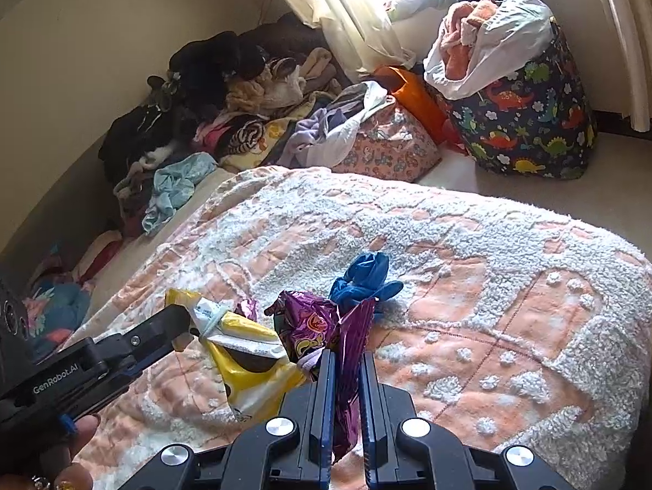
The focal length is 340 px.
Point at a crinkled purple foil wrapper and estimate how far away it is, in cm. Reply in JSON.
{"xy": [304, 317], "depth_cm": 14.1}
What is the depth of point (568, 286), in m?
0.19
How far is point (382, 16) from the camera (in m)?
1.24
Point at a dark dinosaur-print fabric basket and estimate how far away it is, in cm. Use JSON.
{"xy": [530, 121], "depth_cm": 82.2}
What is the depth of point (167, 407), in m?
0.29
